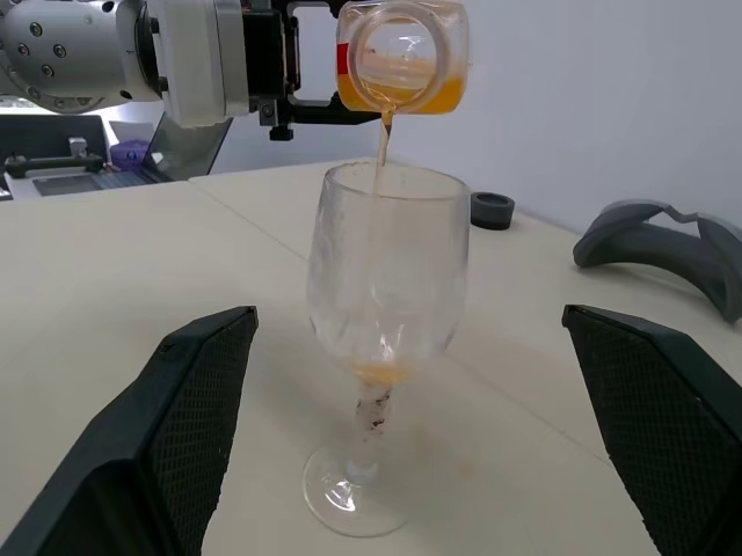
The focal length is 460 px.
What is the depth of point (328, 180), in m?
0.179
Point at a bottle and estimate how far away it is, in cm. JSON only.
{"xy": [402, 49], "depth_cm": 19.5}
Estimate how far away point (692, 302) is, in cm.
50.9
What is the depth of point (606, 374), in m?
0.087
